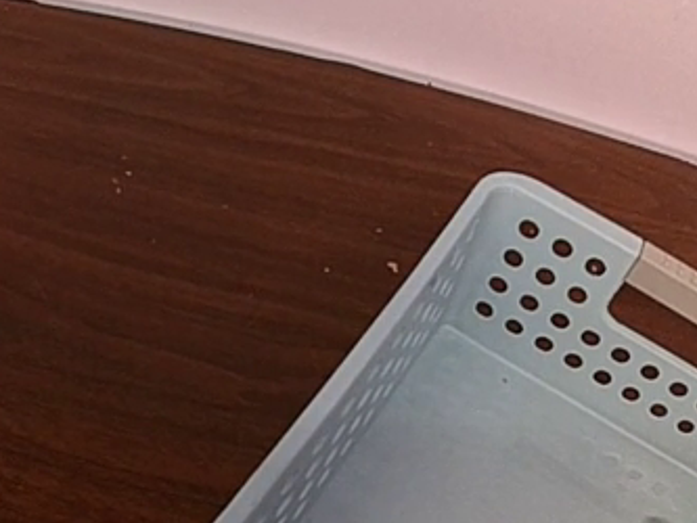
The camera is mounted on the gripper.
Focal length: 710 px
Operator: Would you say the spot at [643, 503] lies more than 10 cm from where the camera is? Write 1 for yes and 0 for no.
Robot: 1
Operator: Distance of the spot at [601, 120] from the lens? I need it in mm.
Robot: ~486 mm
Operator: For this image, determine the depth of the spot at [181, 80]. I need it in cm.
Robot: ~39.6 cm
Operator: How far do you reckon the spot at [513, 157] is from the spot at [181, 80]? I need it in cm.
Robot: ~20.1 cm
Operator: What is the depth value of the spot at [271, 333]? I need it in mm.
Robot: ~294 mm
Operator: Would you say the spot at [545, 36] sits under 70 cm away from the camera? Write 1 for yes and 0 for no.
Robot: 1
